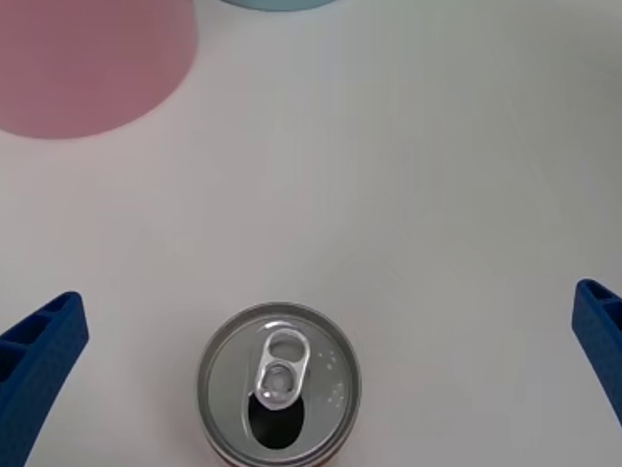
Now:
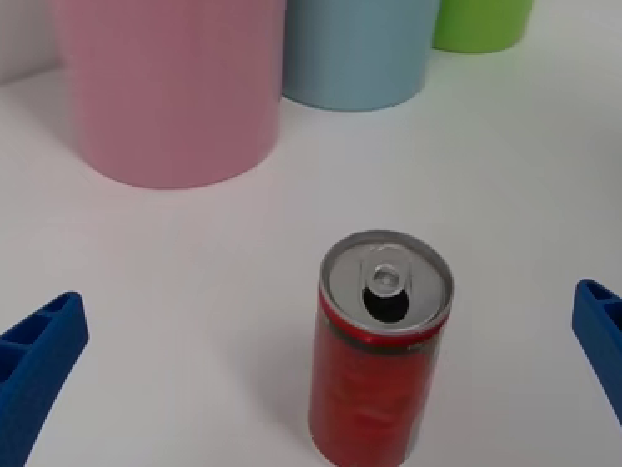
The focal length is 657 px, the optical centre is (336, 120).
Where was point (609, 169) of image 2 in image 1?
[584, 82]
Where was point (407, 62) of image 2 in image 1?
out of view
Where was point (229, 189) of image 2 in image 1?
[136, 132]
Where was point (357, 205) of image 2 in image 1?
[287, 149]
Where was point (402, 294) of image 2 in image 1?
[298, 403]
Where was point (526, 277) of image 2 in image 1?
[474, 241]
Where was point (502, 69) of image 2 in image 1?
out of view
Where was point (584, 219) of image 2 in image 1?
[548, 156]
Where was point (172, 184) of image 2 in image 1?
[66, 133]
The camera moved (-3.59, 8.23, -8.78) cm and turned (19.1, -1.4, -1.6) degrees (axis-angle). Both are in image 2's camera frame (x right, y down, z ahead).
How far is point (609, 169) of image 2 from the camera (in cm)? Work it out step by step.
Same point in image 1: (584, 82)
Lens distortion: small
With the camera's turn undone = (584, 82) rotated by (-19.1, 1.4, 1.6) degrees = (611, 314)
Parallax in y = 314 - 169 = 145 px
Pixels from centre = 314 - 120 = 194 px
Depth = (focal length * move down - pixels from centre * move ahead) / parallax = (657 * 8.23 - 194 * (-8.78)) / 145 = (5407.11 - (-1703.32)) / 145 = 7110.43 / 145 = 49.0 cm
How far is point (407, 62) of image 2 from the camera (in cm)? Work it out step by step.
Same point in image 1: out of view, so can't triangulate
Depth by eye ~ 53.2 cm
